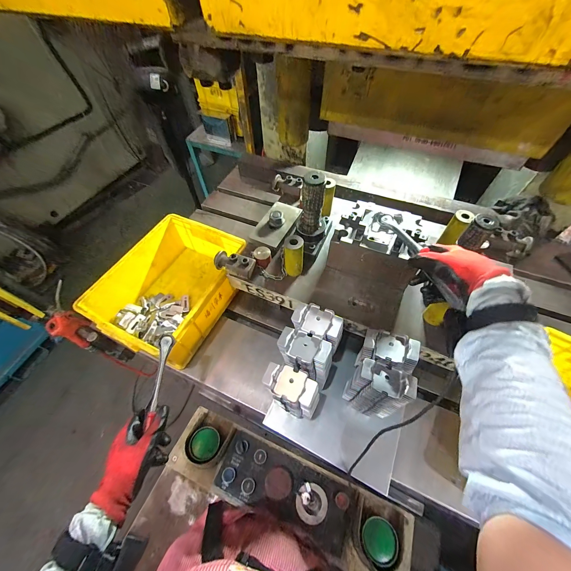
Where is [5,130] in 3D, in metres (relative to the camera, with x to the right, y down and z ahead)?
(-1.901, -1.052, 1.745)

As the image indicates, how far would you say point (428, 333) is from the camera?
1.659ft

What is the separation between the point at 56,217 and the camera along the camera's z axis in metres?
2.163

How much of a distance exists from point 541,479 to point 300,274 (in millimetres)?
462

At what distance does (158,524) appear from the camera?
1.102 m

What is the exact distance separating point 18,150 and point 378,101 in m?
2.785

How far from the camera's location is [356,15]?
110 millimetres

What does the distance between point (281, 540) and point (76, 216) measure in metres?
2.802

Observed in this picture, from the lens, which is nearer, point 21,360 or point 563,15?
point 563,15

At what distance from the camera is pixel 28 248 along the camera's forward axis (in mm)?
2069

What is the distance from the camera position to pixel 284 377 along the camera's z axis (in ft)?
1.462

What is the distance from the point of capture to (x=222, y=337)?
26.02 inches

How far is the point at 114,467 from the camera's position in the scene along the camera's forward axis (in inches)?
14.30

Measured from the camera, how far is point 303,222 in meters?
0.593

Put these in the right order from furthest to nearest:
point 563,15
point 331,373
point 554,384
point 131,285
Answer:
point 131,285, point 331,373, point 554,384, point 563,15

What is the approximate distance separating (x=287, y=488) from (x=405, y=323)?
17.20 inches

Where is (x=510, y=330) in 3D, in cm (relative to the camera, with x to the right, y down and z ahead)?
(24.3, 4.9, 27.8)

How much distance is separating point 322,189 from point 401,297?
0.283m

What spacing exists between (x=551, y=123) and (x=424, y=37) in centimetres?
23.3

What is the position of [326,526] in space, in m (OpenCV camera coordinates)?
(0.088, 0.513, 0.545)

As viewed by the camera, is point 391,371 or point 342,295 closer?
point 391,371

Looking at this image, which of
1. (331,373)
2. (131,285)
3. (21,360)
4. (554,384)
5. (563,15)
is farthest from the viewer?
(21,360)

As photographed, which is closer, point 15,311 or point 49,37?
point 15,311
